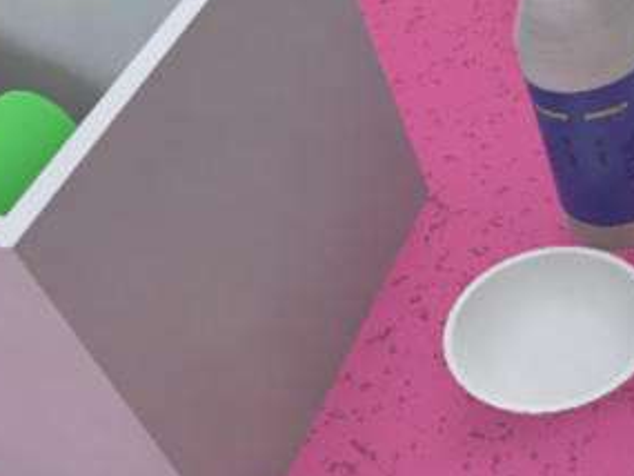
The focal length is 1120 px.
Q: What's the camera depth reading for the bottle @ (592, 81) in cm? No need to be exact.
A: 41
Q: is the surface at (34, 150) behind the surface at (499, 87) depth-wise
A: no
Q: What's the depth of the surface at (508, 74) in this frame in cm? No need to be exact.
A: 58
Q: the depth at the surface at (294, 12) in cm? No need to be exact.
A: 42
